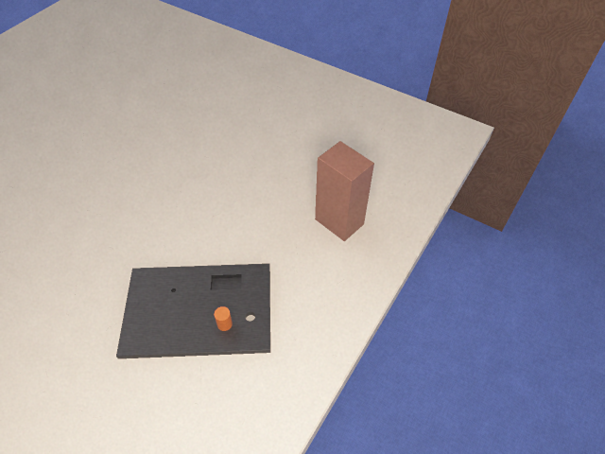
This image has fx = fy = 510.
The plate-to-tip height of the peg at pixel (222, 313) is 3 centimeters.
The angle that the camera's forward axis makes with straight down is 37 deg.
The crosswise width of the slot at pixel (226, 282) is 2 centimeters.
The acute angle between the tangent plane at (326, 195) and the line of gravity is 0 deg.
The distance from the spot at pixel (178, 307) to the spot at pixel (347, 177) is 26 centimeters.
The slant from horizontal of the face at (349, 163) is 0 deg.
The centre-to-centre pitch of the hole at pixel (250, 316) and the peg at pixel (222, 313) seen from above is 3 centimeters.
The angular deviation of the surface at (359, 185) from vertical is 0 deg.
